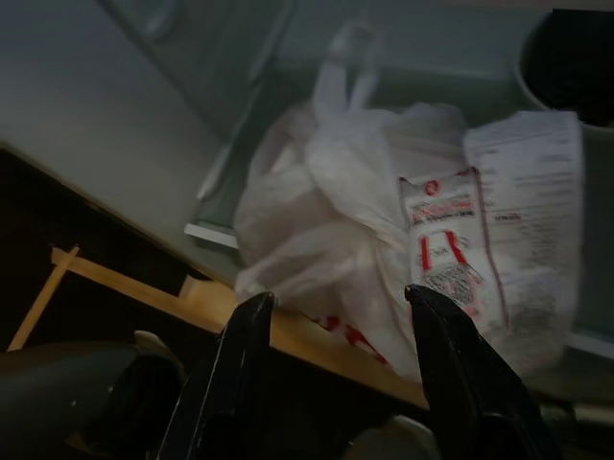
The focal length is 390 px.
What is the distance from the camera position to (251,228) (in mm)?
265

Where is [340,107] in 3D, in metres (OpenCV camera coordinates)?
(0.023, -0.078, 0.254)

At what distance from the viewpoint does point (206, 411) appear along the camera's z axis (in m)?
0.07

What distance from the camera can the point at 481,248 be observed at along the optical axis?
21.8cm

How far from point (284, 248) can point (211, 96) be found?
0.808 feet

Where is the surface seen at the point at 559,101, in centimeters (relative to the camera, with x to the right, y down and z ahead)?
(23.7, -11.6, 35.4)

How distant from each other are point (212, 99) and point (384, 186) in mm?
282

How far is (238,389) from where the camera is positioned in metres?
0.07

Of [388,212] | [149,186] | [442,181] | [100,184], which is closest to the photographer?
[388,212]

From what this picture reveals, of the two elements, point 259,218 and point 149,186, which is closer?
point 259,218

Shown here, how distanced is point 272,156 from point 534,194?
0.22m

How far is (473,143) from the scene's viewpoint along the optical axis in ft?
0.81

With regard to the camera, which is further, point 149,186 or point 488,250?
point 149,186

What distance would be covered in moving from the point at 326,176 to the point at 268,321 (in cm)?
11.7

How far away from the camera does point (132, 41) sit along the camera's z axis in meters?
0.31

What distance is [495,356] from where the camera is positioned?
0.262 ft

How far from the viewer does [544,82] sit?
36.3cm

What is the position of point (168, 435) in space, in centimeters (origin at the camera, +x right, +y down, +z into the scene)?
(-2.3, 3.5, 6.5)

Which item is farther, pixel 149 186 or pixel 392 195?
pixel 149 186

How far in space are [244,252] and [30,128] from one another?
6.51 inches

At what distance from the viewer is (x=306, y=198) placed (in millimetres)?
229

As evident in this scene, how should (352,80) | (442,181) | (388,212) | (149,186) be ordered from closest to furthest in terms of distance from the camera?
(388,212), (442,181), (352,80), (149,186)

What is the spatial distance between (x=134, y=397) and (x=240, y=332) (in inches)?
10.87
